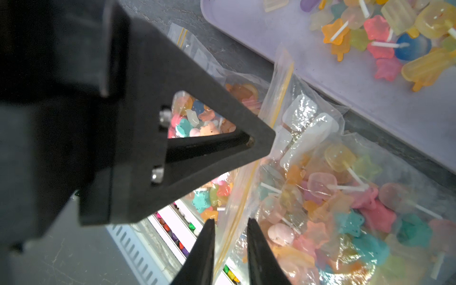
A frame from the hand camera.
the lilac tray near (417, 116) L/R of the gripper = right
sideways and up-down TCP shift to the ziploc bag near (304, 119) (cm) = right: 7, up: 4
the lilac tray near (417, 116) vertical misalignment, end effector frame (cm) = up: 4
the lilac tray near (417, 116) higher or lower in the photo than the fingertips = higher
